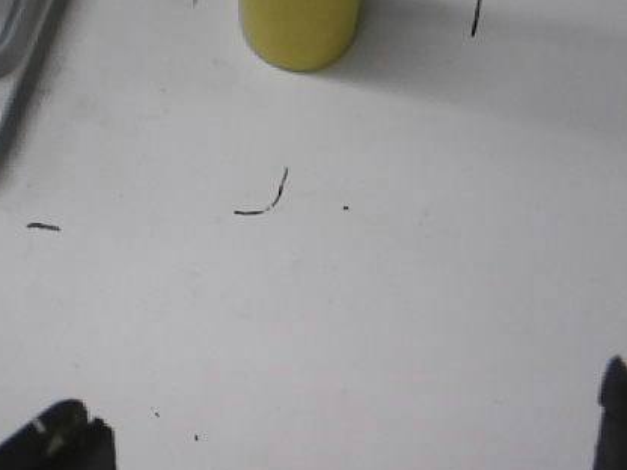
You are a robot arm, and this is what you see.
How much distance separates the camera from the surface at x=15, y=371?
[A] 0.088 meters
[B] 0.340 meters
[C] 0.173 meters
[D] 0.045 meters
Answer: B
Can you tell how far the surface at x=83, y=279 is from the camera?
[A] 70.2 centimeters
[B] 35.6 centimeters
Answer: B
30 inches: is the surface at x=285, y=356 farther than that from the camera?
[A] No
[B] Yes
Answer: A
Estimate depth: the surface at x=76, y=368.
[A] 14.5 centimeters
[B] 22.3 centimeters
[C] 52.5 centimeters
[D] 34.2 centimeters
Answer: D
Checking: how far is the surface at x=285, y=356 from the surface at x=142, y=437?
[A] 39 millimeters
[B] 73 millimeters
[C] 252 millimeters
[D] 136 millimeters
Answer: B
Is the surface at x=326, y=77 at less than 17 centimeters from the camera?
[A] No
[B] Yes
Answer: A
